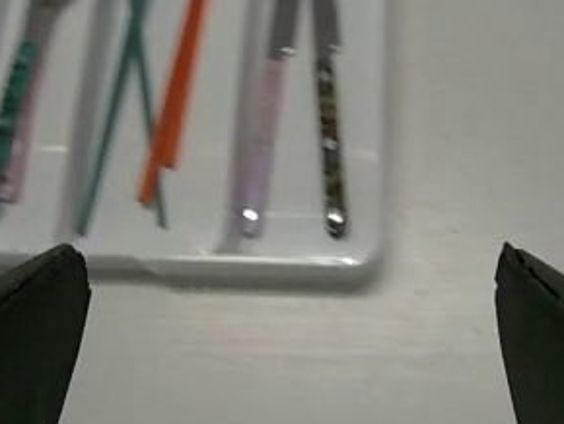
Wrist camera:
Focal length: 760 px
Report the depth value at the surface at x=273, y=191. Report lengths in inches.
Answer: It's 18.4 in away.
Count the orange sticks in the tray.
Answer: Two
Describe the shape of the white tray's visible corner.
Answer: Rounded
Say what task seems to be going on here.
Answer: The gripper seems to be sorting utensils into or out of a divided tray.
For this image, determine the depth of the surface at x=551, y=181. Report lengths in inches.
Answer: It's roughly 17.5 in from the lens.
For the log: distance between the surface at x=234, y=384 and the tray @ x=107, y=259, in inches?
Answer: I'd say 4.1 in.
